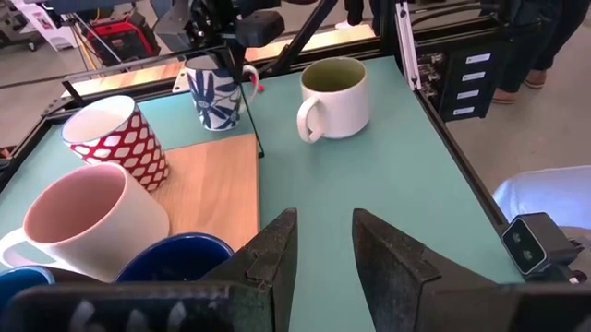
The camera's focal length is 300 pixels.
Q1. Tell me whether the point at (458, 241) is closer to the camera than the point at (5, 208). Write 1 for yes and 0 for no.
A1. 1

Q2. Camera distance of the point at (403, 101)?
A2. 49.4 cm

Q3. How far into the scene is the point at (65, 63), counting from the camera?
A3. 310.4 cm

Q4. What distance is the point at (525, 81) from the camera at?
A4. 166.7 cm

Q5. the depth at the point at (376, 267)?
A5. 8.1 cm

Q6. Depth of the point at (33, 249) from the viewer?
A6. 29.0 cm

